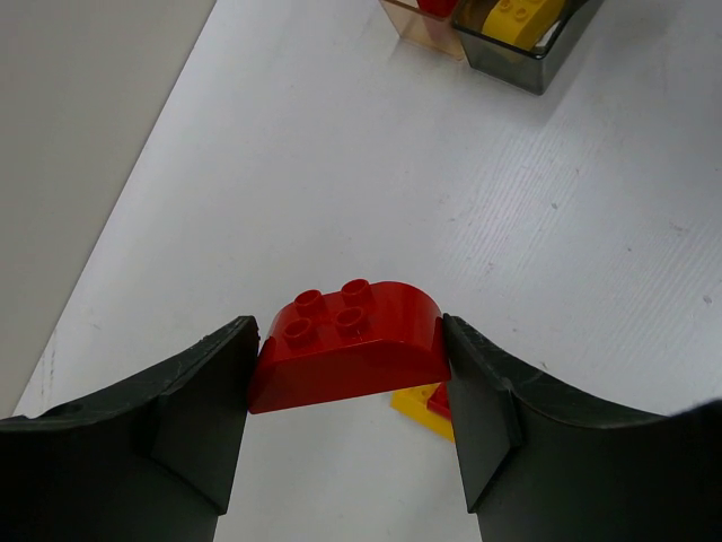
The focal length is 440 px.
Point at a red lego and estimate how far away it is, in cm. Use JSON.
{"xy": [364, 339], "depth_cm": 12.2}
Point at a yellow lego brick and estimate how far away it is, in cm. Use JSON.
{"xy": [410, 401], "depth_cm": 34.9}
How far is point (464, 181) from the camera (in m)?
0.39
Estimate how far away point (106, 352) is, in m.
0.53
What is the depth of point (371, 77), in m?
0.43
